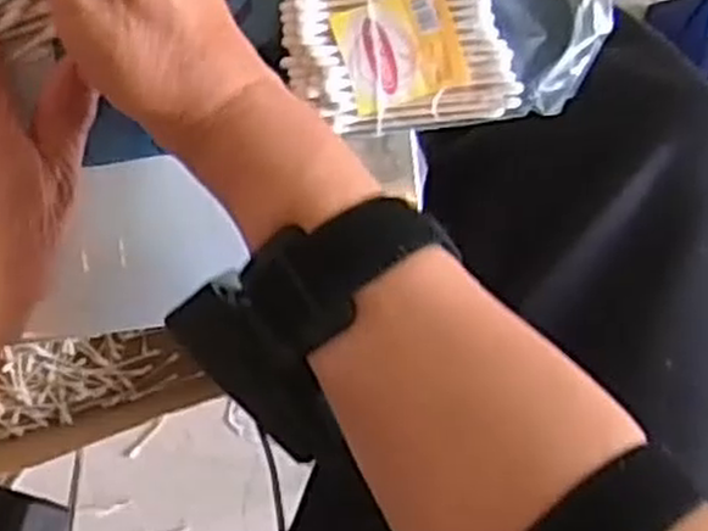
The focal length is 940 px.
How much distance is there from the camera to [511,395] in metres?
0.26

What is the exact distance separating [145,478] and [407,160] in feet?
1.75

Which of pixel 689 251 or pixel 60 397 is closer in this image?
pixel 689 251

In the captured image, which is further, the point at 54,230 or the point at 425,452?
the point at 54,230

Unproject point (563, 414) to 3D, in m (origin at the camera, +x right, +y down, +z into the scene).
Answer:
(0.053, 0.038, 0.255)

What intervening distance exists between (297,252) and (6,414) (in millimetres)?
575

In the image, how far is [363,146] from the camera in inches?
14.68

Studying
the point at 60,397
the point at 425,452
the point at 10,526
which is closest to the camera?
the point at 425,452

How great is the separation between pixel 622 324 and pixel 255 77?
6.81 inches

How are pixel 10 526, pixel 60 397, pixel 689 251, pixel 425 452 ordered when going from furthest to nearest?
pixel 60 397 → pixel 689 251 → pixel 10 526 → pixel 425 452

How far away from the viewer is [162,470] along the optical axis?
811 mm

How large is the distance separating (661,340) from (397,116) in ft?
0.42

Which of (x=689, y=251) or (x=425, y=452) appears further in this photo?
(x=689, y=251)

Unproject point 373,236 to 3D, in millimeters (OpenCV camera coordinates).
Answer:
(5, -8, 277)

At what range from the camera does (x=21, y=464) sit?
0.77 metres

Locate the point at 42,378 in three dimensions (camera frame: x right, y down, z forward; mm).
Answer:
(-266, 96, 772)

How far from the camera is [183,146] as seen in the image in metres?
0.29

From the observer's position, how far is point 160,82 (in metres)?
0.28

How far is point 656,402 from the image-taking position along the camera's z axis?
0.37 m

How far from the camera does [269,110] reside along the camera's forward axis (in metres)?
0.28

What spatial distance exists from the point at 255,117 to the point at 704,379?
0.688 feet

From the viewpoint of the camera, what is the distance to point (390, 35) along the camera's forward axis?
1.160 ft

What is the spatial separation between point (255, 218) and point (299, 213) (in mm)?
15
